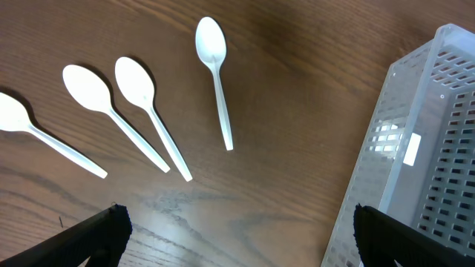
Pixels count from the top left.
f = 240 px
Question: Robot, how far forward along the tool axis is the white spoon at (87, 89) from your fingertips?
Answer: Estimated 0.208 m.

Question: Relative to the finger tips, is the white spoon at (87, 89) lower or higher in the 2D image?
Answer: In the 2D image, the white spoon at (87, 89) appears higher than the finger tips.

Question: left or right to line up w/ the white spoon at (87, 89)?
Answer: Left, judging by the image.

